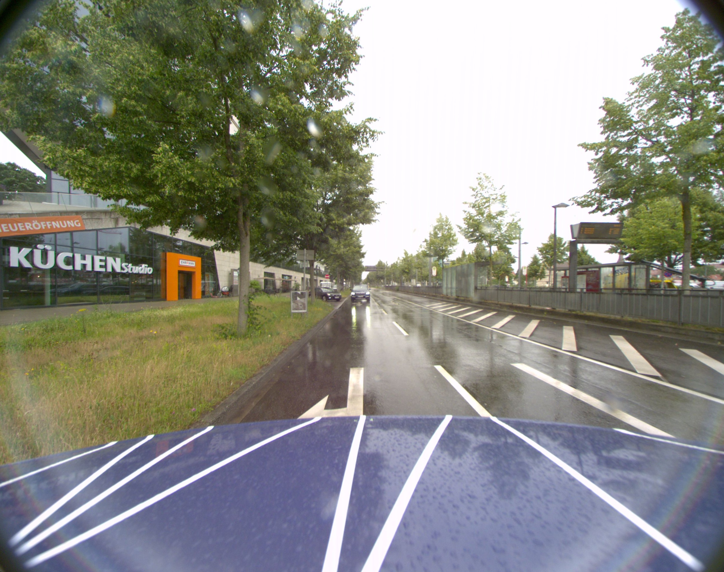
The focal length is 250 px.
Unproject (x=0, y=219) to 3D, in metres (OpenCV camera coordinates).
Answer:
(-16.55, -3.18, 11.59)

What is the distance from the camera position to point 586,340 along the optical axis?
9123 mm

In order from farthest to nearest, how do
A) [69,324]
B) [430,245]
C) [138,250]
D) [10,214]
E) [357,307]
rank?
[138,250], [430,245], [357,307], [10,214], [69,324]

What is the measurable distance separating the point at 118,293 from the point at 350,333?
105ft

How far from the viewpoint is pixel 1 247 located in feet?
38.3

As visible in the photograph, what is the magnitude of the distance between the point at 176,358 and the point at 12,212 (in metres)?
17.3

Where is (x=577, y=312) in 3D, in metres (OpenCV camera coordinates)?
(8.02, 0.89, 9.54)

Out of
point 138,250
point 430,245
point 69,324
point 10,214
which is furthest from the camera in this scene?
point 138,250

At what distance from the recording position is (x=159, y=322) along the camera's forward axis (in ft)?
29.6

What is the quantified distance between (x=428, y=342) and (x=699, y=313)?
6.37m

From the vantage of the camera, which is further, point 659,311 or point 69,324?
point 69,324

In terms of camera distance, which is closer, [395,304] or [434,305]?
[434,305]

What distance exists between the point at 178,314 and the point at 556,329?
14.6 m

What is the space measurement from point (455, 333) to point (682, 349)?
500 cm

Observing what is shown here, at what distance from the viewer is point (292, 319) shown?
11.3m

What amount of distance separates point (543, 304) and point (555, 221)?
3604 millimetres

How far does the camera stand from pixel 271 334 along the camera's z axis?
7628mm

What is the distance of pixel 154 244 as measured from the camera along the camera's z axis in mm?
35096

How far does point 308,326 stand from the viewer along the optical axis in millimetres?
9261

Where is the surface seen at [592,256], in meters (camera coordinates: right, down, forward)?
(32.32, -4.60, 35.81)

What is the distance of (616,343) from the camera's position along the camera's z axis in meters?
6.72

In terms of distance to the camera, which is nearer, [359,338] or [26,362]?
[26,362]

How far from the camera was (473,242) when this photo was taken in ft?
53.7
